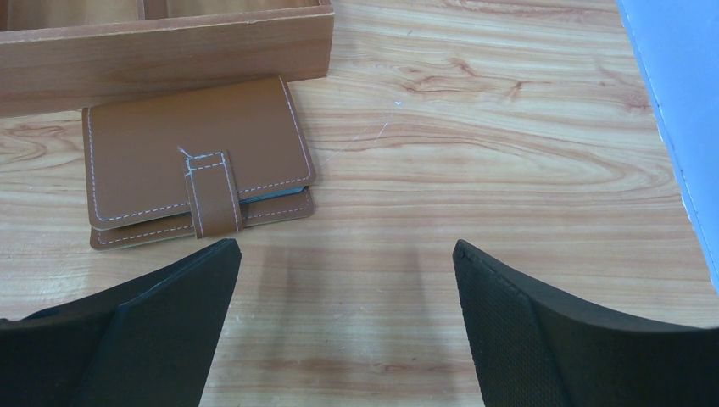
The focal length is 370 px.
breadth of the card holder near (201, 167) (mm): 103
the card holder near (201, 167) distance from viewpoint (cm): 17.5
